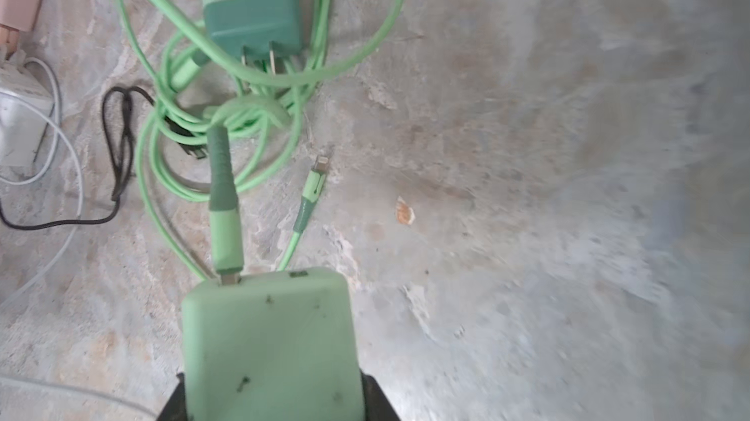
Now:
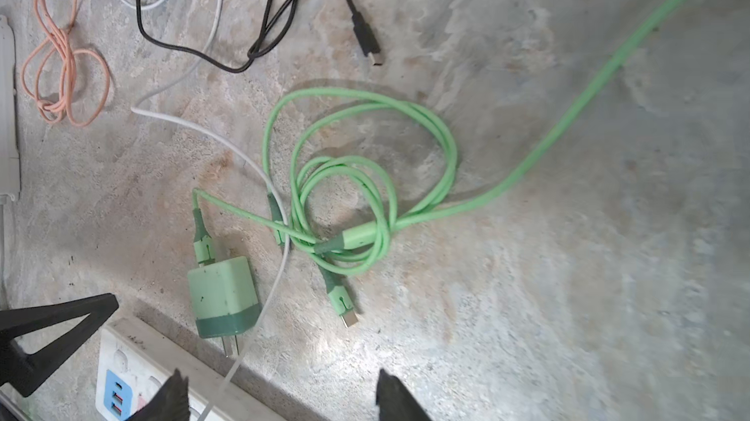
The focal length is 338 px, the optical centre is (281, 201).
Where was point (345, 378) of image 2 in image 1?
out of view
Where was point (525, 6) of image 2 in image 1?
[334, 235]
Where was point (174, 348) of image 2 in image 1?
out of view
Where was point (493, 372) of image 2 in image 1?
out of view
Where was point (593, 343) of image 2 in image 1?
out of view
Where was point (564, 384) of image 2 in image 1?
out of view
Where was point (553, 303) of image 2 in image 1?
out of view
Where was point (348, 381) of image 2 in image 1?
out of view
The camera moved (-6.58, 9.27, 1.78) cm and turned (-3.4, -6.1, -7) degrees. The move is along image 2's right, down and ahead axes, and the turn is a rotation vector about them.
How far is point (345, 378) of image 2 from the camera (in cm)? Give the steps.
Match in image 1: out of view, so can't triangulate
Depth by eye ≈ 20.5 cm
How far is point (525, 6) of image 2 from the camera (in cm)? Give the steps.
Match in image 1: (334, 235)
Lens distortion: small, but non-square pixels can throw off triangulation
Depth by eye ≈ 15.1 cm
